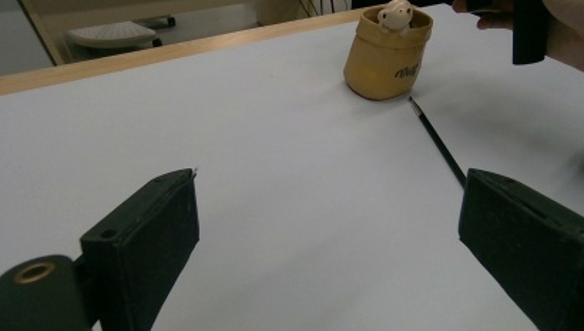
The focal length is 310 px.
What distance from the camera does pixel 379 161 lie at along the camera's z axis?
0.273m

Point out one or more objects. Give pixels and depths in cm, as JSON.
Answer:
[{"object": "pencil", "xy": [438, 140], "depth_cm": 29.2}, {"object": "holder", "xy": [388, 54], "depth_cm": 30.6}]

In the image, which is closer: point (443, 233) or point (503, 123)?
point (443, 233)

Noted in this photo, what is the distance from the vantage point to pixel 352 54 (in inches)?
13.28

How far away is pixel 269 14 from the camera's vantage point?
195.0cm

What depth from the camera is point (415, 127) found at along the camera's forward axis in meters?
0.310

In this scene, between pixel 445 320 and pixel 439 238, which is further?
pixel 439 238

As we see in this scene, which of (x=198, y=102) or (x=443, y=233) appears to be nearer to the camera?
(x=443, y=233)

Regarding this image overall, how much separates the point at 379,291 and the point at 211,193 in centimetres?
13.9

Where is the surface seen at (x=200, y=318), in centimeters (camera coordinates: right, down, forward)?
(-5.2, 8.7, 17.5)

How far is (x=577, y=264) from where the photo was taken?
0.059m

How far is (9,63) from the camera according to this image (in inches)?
43.33

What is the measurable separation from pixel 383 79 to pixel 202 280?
0.257 meters

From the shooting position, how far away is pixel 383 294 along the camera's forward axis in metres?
0.188

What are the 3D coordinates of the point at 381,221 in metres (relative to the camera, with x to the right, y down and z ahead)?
(0.065, 0.041, 0.226)

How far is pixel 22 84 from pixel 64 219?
26.7 cm

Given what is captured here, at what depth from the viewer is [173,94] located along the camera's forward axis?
339 millimetres

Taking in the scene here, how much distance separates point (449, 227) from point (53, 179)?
30.8 cm
